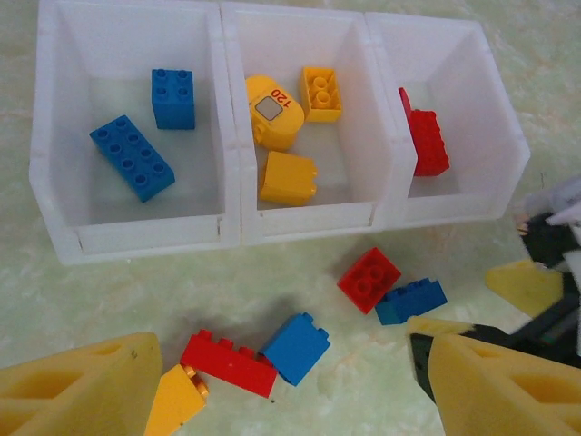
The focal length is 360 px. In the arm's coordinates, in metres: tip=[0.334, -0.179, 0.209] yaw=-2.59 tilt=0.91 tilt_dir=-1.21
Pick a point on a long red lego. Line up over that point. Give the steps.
Long red lego: at (247, 370)
Going straight down, the gripper lands at: (237, 345)
Gap right in the picture ≈ 0.007 m
Gap up in the picture ≈ -0.015 m
Picture right, in the arm's axes = (cos(yaw), sin(yaw)) = (cos(-2.59), sin(-2.59)) = (-0.852, -0.524)
Picture up, in the arm's axes = (-sin(yaw), cos(yaw)) = (0.524, -0.852)
Move = gap right × picture right + gap up × picture up = 0.007 × (-0.852, -0.524) + (-0.015) × (0.524, -0.852) = (-0.014, 0.009) m
Target = tip + move = (0.334, -0.179) + (-0.014, 0.009) = (0.320, -0.170) m
Distance to move = √((-0.014)² + 0.009²) = 0.017 m
Lined up to begin with (within 0.02 m)? 0.017 < 0.02, so yes
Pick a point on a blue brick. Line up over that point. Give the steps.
Blue brick: at (120, 141)
Going straight down, the gripper lands at: (237, 345)
Gap right in the picture ≈ -0.102 m
Gap up in the picture ≈ 0.149 m
Picture right, in the arm's axes = (cos(yaw), sin(yaw)) = (cos(-2.59), sin(-2.59)) = (-0.852, -0.524)
Picture up, in the arm's axes = (-sin(yaw), cos(yaw)) = (0.524, -0.852)
Move = gap right × picture right + gap up × picture up = -0.102 × (-0.852, -0.524) + 0.149 × (0.524, -0.852) = (0.165, -0.074) m
Target = tip + move = (0.334, -0.179) + (0.165, -0.074) = (0.499, -0.253) m
Distance to move = √(0.165² + (-0.074)²) = 0.181 m
Lined up to begin with (within 0.02 m)? 0.181 ≥ 0.02, so no
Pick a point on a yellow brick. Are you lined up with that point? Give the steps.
Yellow brick: at (287, 183)
Going straight down, the gripper lands at: (237, 345)
Gap right in the picture ≈ 0.030 m
Gap up in the picture ≈ 0.123 m
Picture right, in the arm's axes = (cos(yaw), sin(yaw)) = (cos(-2.59), sin(-2.59)) = (-0.852, -0.524)
Picture up, in the arm's axes = (-sin(yaw), cos(yaw)) = (0.524, -0.852)
Move = gap right × picture right + gap up × picture up = 0.030 × (-0.852, -0.524) + 0.123 × (0.524, -0.852) = (0.039, -0.121) m
Target = tip + move = (0.334, -0.179) + (0.039, -0.121) = (0.373, -0.300) m
Distance to move = √(0.039² + (-0.121)²) = 0.127 m
Lined up (within 0.02 m)? 0.127 ≥ 0.02, so no
